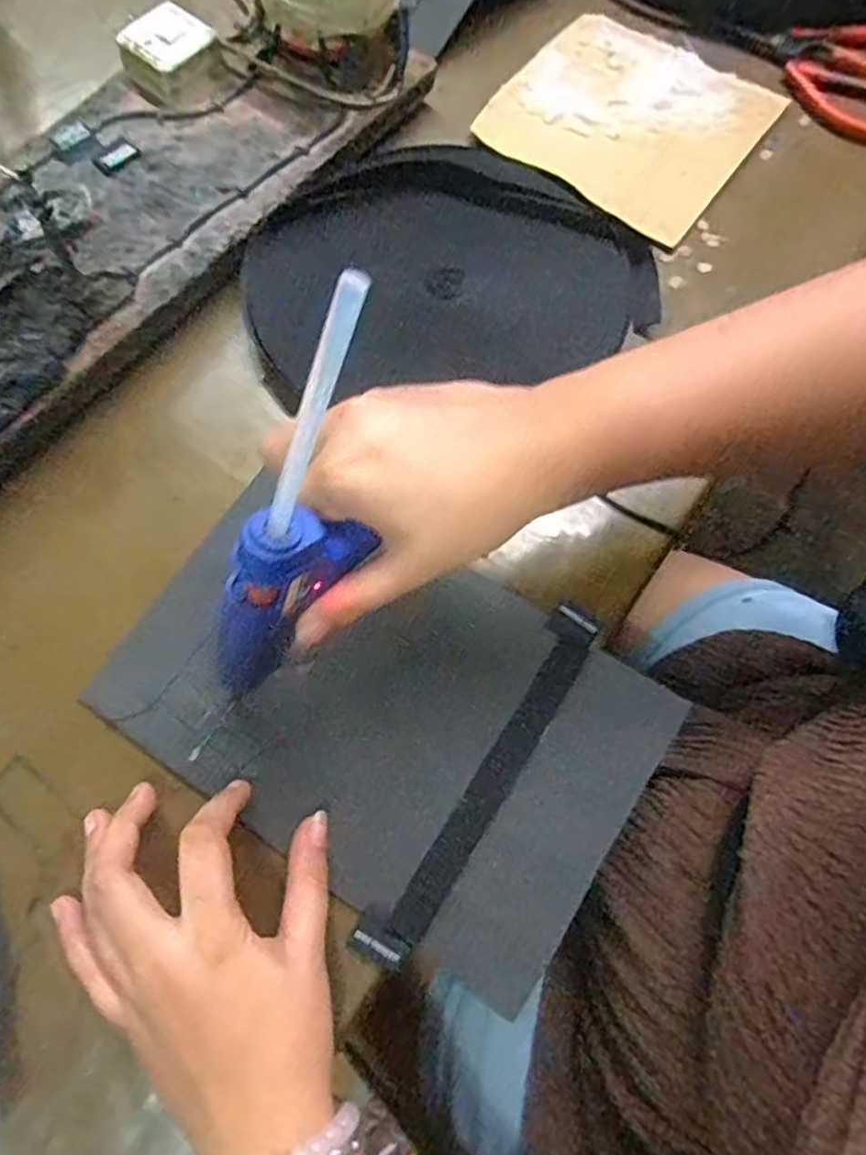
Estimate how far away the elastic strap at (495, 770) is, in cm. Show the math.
Edges: (589, 618), (371, 960)
Physical size ≈ 19.0 cm
Size in the image = sqrt((589 - 371)^2 + (960 - 618)^2) = 406 px
Focal length ≈ 680 px
Depth = focal length * physical size / size in the image = 680 * 19.0 / 406 = 31.8 cm
